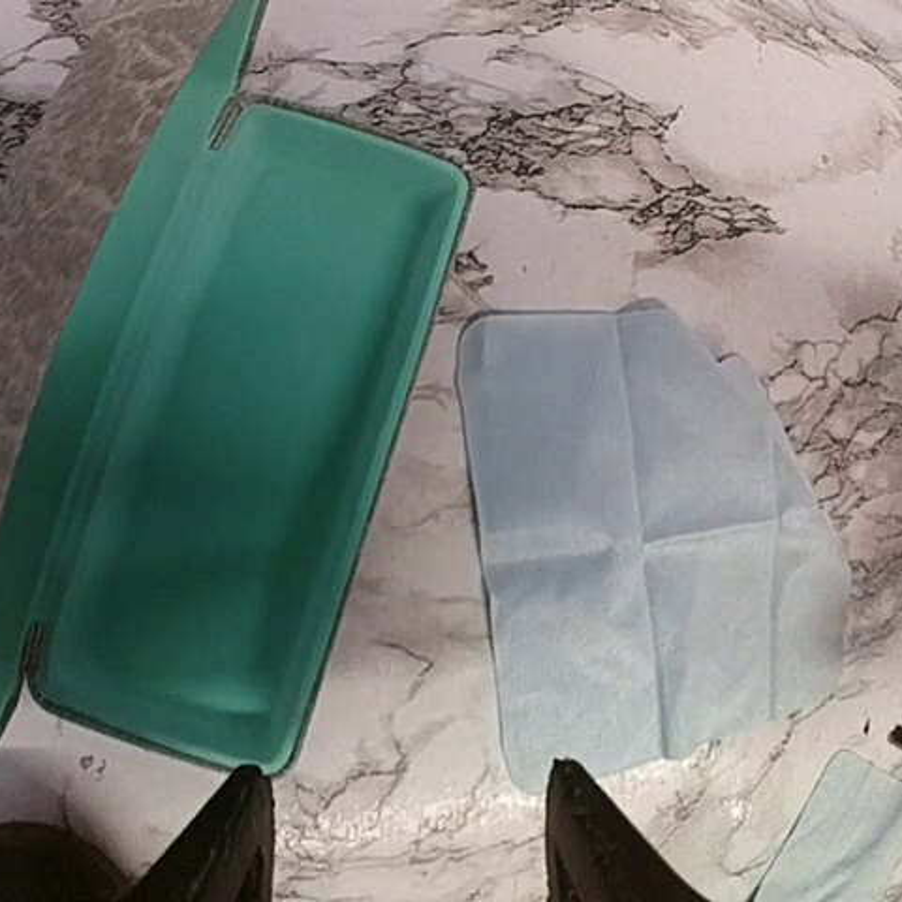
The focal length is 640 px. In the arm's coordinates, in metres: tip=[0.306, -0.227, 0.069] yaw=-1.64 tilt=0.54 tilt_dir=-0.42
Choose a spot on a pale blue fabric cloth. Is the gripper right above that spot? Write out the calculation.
Pale blue fabric cloth: at (668, 574)
Where the gripper would land: (359, 692)
Gap right in the picture ≈ 0.090 m
Gap up in the picture ≈ 0.026 m
Picture right, in the arm's axes = (cos(yaw), sin(yaw)) = (cos(-1.64), sin(-1.64)) = (-0.069, -0.998)
Picture up, in the arm's axes = (-sin(yaw), cos(yaw)) = (0.998, -0.069)
Move = gap right × picture right + gap up × picture up = 0.090 × (-0.069, -0.998) + 0.026 × (0.998, -0.069) = (0.020, -0.092) m
Target = tip + move = (0.306, -0.227) + (0.020, -0.092) = (0.326, -0.319) m
Distance to move = √(0.020² + (-0.092)²) = 0.094 m
Lined up (within 0.02 m)? 0.094 ≥ 0.02, so no
